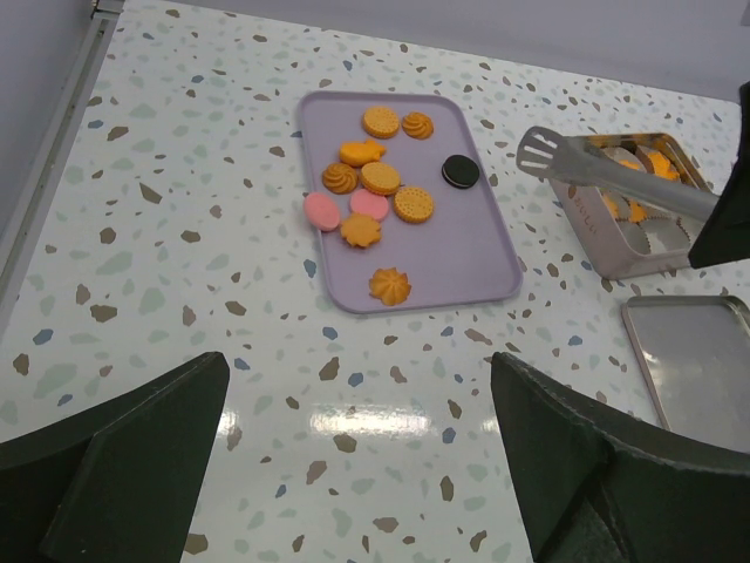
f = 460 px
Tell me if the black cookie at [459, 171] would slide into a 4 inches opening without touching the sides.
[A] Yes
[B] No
[A]

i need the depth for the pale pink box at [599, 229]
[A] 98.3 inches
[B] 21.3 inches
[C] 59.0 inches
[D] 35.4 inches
[B]

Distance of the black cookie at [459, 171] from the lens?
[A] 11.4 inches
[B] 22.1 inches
[B]

